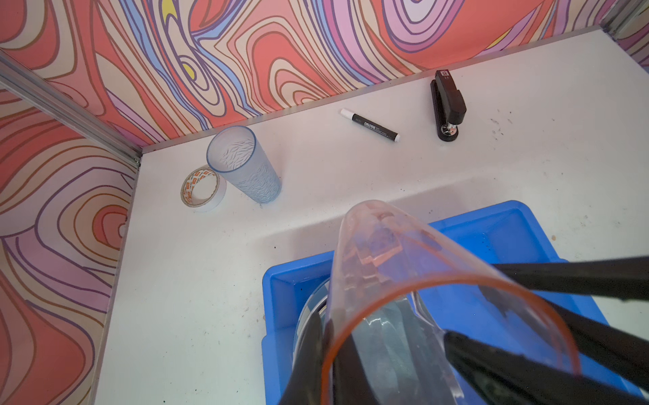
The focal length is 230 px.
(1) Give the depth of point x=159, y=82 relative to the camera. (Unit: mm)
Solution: Roughly 483 mm
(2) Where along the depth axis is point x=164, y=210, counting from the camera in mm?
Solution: Roughly 506 mm
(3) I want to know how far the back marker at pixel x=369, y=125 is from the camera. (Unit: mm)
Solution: Roughly 486 mm
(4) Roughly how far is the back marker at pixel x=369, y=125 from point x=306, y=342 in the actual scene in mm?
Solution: Roughly 463 mm
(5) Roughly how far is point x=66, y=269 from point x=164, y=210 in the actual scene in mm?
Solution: Roughly 187 mm
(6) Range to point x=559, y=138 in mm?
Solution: Roughly 421 mm
